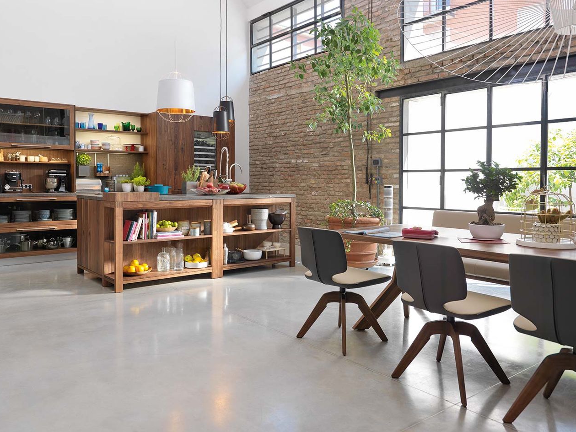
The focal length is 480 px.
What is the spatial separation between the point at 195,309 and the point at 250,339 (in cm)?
98

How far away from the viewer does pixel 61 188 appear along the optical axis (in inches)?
276

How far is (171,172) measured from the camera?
800 centimetres

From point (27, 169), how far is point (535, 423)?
7.08 metres

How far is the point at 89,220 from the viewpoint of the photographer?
5297mm

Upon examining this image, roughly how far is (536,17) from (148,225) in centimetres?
404

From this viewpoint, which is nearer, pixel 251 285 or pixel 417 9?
pixel 251 285

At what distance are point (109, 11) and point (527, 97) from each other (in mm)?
6439

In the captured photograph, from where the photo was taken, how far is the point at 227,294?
15.6ft

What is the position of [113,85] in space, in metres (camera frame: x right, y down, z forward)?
(-2.90, -2.17, 7.79)

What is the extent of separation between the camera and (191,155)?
27.2 ft

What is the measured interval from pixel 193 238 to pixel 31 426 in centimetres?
342

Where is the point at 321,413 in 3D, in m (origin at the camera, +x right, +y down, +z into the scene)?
(0.16, 0.95, 2.30)

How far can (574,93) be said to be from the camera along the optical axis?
17.2 feet

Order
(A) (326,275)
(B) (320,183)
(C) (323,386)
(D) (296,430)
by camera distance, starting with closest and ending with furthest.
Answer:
(D) (296,430) → (C) (323,386) → (A) (326,275) → (B) (320,183)

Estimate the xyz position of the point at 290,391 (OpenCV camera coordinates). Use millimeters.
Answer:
(11, 940, 2549)

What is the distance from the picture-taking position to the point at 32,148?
22.1 ft

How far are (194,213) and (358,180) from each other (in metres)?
2.87

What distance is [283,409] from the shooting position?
92.4 inches

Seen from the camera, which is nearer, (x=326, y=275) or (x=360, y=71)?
(x=326, y=275)

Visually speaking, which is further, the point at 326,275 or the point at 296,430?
the point at 326,275

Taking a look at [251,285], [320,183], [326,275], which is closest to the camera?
[326,275]

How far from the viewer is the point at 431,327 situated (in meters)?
2.75
